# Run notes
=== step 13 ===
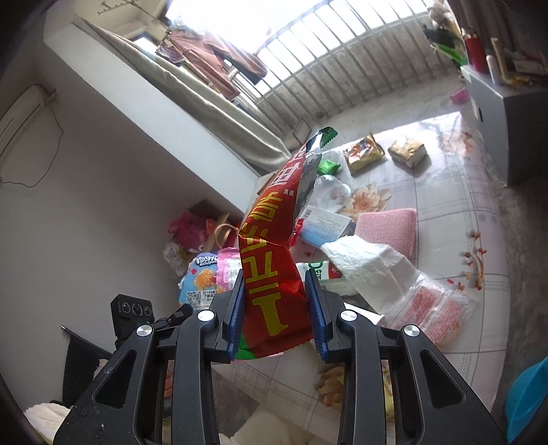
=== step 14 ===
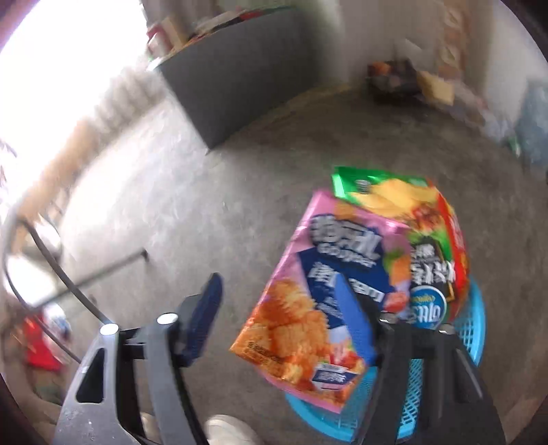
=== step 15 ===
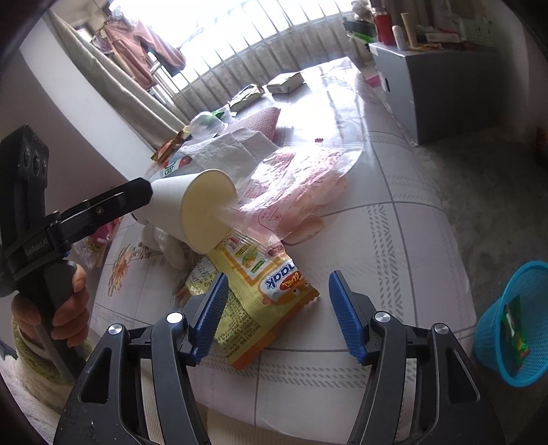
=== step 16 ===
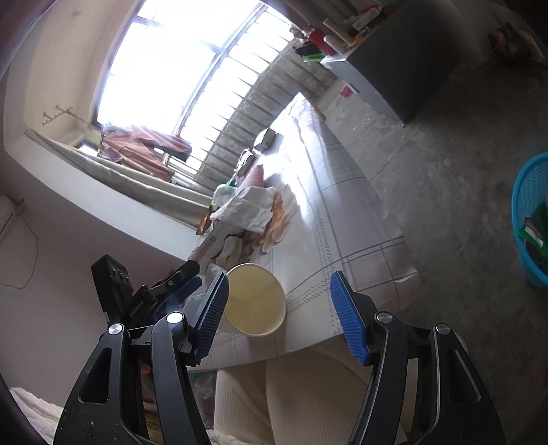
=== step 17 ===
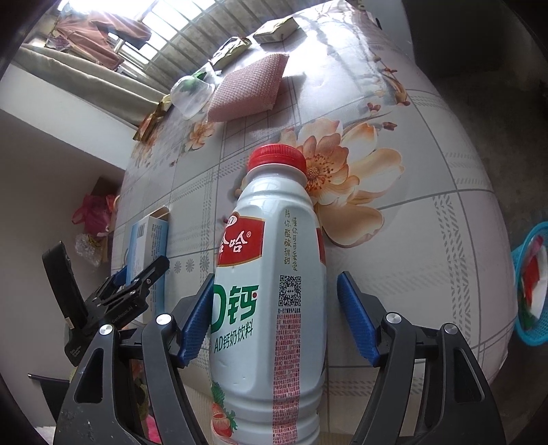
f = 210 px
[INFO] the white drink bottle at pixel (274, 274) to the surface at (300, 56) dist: 255 millimeters
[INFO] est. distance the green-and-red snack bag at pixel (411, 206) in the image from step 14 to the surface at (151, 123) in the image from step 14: 1537 millimeters
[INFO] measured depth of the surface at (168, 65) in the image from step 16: 1439 millimeters
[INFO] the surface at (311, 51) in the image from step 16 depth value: 1085 millimeters
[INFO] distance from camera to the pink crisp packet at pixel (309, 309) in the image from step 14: 199 millimeters
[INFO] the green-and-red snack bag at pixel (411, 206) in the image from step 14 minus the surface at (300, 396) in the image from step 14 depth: 49 millimeters
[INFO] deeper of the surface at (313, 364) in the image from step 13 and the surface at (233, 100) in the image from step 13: the surface at (233, 100) in the image from step 13
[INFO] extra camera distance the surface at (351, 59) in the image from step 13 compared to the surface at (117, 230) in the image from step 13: 190 millimeters
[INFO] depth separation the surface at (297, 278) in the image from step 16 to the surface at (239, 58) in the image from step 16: 1283 millimeters
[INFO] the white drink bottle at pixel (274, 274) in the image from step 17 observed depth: 85 millimeters
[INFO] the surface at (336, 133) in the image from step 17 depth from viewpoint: 138 millimeters
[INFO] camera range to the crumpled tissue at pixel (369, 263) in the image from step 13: 243 millimeters
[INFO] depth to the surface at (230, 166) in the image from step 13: 1250 millimeters
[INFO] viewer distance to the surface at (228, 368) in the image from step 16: 262 millimeters
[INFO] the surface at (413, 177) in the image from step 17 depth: 101 millimeters
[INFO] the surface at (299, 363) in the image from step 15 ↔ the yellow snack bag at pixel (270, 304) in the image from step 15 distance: 43 millimeters
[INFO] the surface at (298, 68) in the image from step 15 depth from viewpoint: 1563 millimeters
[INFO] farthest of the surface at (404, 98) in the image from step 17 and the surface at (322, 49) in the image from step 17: the surface at (322, 49) in the image from step 17
